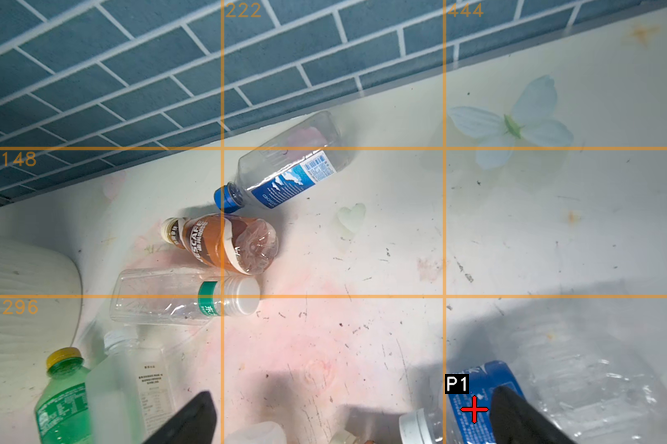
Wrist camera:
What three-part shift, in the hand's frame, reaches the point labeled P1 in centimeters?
right 8.4 centimeters; down 8.8 centimeters; forward 5.7 centimeters
